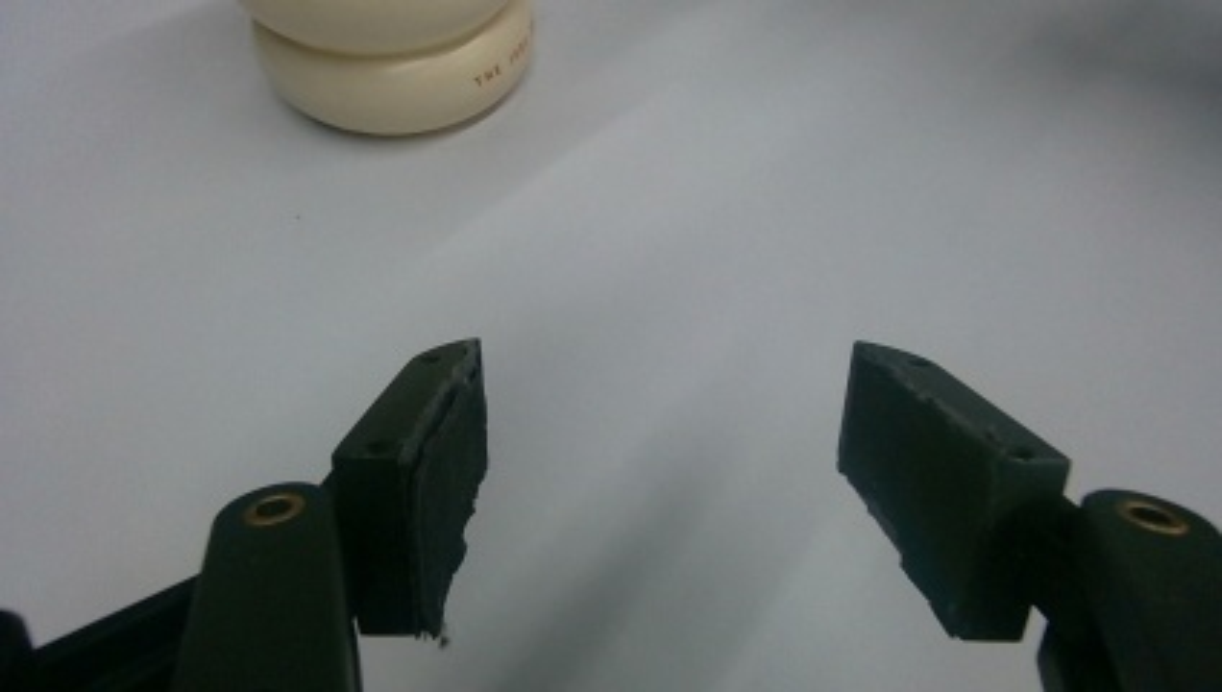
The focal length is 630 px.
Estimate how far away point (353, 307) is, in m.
0.196
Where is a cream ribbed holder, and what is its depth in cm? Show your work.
Location: (384, 64)
Edge pixels: (263, 67), (523, 67)
Size in pixels = 523 - 263 = 260 px
Physical size ≈ 9.0 cm
Depth = focal length · physical size / size in pixels = 630 · 9.0 / 260 = 21.8 cm
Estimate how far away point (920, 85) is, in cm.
27.3
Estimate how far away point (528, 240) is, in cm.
21.4
